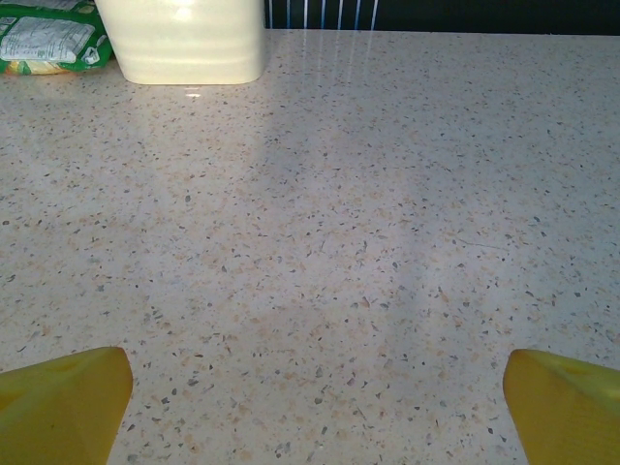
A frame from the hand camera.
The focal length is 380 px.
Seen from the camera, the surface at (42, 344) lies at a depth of 16 centimetres.
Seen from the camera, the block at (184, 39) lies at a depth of 28 centimetres.
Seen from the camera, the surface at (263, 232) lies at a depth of 21 centimetres.
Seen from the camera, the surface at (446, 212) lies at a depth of 23 centimetres.
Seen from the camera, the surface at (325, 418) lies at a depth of 15 centimetres.
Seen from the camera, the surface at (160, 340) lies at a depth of 17 centimetres.
